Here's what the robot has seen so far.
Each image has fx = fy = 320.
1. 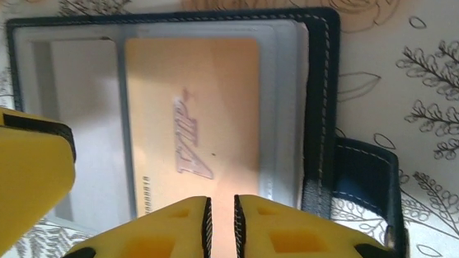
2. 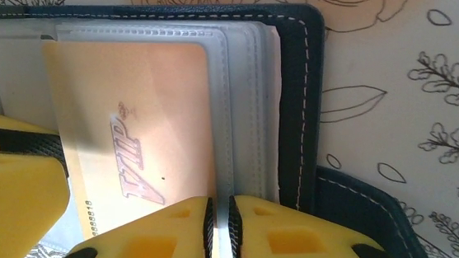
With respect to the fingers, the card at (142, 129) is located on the left.
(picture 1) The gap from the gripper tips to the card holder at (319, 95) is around 5 cm.
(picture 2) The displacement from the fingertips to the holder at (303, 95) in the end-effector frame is 2 cm to the right, 4 cm up and 0 cm forward.
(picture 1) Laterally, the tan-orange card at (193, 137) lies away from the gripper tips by 1 cm to the left.
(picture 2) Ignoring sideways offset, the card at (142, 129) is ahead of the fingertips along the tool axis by 1 cm.
